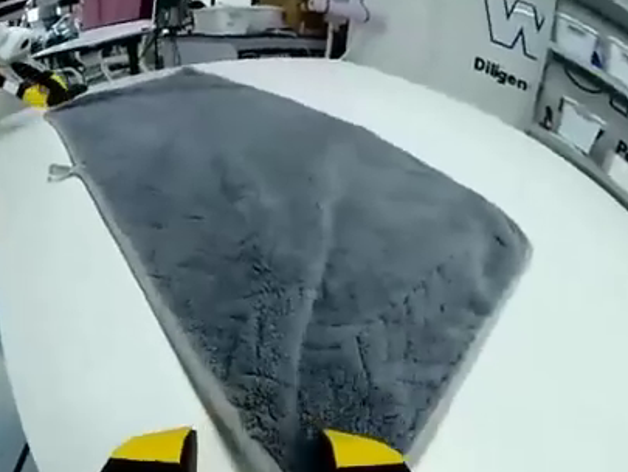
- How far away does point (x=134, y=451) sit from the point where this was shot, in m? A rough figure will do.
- Roughly 0.07 m.
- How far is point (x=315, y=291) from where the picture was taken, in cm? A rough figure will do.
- Maybe 18 cm.
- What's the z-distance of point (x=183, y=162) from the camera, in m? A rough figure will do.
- Around 0.29 m.
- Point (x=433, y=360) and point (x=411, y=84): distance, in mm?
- I'd say 1039 mm.
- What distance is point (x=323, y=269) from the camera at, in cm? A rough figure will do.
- About 19 cm.
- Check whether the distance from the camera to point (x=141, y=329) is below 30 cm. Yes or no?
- Yes.
